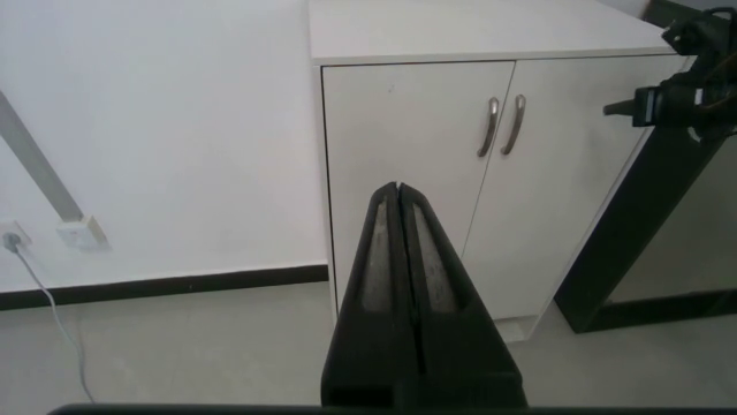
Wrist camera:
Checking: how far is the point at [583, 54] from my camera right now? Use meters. 0.504 meters
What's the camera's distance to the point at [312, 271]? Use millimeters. 1150 millimeters
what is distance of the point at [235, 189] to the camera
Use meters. 0.922 meters
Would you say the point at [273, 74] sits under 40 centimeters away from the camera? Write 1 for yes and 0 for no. 0
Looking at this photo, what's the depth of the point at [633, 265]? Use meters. 0.872 meters
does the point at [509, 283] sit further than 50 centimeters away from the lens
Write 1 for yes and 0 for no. 1
